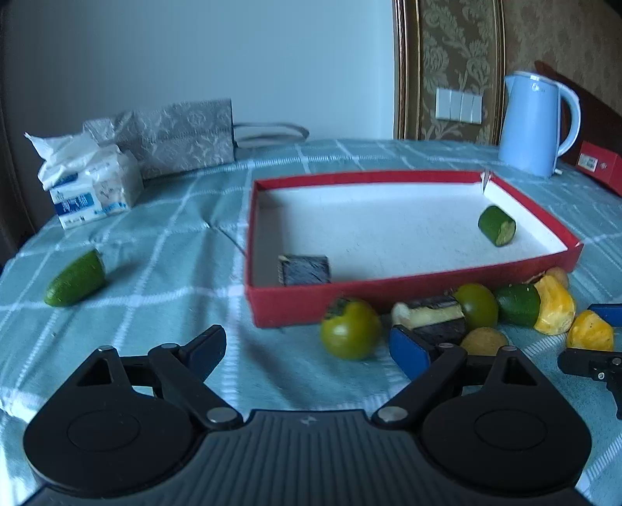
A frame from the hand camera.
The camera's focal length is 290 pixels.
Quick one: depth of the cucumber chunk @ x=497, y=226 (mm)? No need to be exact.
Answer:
239 mm
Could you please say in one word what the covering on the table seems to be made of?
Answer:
Fabric
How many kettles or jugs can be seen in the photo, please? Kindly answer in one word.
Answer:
One
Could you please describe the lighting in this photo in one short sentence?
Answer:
The scene is lit by soft, rather dim and cool light.
